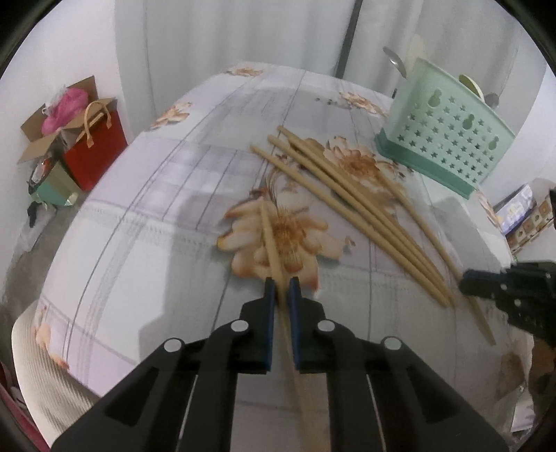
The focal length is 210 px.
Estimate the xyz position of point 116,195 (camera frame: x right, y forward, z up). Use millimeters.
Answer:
(-146, 150, 35)

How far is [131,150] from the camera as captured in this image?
0.186 meters

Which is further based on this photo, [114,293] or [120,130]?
[120,130]

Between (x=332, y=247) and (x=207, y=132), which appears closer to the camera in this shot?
(x=332, y=247)

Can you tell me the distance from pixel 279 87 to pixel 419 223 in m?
0.340

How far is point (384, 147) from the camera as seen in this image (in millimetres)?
236

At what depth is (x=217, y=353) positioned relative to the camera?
0.211 ft

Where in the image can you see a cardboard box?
(45, 139)

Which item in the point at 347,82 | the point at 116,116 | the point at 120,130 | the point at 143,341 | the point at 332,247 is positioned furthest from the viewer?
the point at 120,130

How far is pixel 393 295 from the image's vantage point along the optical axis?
140 millimetres

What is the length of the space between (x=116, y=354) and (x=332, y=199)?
0.201 metres

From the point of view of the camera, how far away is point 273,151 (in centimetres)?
21.0

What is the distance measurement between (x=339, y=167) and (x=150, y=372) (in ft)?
0.738

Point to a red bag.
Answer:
(94, 146)

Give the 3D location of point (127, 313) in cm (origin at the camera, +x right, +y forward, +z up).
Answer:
(-9.6, 10.4, -5.0)

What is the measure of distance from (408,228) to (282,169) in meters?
0.133

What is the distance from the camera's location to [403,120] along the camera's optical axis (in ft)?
0.645

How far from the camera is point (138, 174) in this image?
167 mm

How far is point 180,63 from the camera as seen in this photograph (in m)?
0.716
